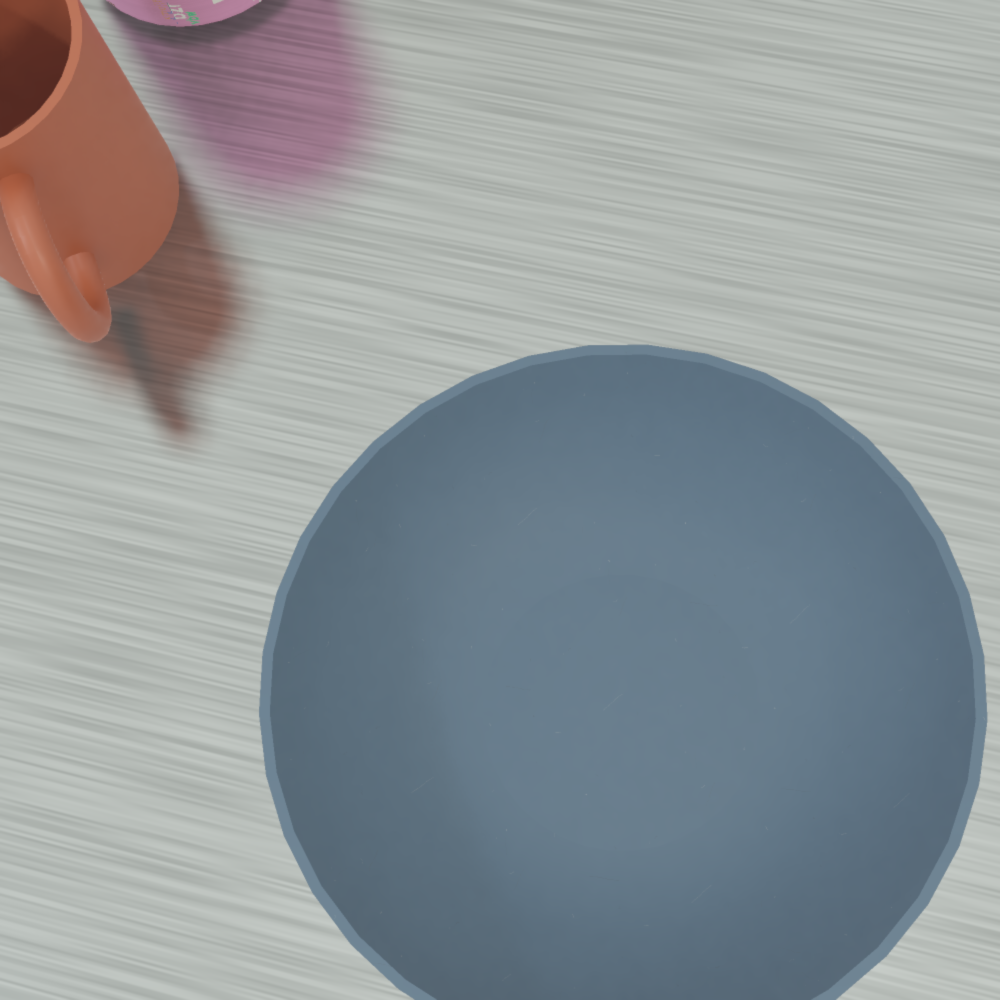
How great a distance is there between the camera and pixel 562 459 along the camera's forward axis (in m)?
0.50

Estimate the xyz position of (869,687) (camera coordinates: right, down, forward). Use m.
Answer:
(0.103, 0.052, 0.481)

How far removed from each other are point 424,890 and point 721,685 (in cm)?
10.3

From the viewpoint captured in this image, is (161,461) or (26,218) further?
(161,461)

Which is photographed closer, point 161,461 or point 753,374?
point 753,374

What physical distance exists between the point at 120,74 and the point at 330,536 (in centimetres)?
15.3

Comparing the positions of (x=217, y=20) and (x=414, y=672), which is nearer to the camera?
(x=414, y=672)

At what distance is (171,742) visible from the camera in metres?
0.51

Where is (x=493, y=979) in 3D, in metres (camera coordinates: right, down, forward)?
(-0.002, 0.127, 0.457)

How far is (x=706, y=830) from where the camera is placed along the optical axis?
1.597 ft

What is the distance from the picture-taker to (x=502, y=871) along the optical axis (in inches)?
19.12

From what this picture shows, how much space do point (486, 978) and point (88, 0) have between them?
350 millimetres

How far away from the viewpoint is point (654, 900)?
481mm

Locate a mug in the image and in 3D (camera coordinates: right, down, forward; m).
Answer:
(75,165), at (-0.121, -0.095, 0.489)

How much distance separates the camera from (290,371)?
54.1 centimetres

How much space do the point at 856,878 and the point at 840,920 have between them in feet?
0.04

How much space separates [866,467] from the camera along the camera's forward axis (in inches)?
18.48

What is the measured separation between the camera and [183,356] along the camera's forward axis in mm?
545
